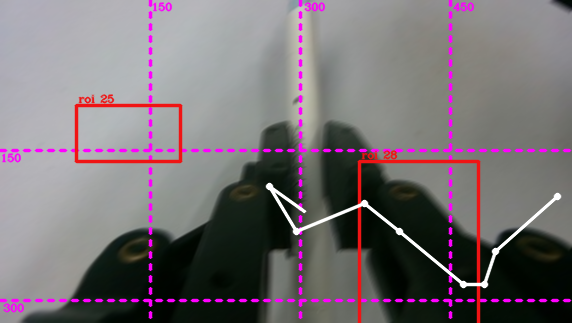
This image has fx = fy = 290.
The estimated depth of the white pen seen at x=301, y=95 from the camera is 9.9 centimetres.
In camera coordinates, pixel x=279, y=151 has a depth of 8.6 centimetres.
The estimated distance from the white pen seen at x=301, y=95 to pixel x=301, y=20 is 2.9 centimetres.
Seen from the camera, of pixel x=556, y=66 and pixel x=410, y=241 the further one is pixel x=556, y=66.
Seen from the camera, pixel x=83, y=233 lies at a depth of 11.6 centimetres.
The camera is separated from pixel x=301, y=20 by 10.5 centimetres.
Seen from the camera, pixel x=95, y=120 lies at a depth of 13.3 centimetres.
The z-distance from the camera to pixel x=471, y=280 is 5.2 centimetres.
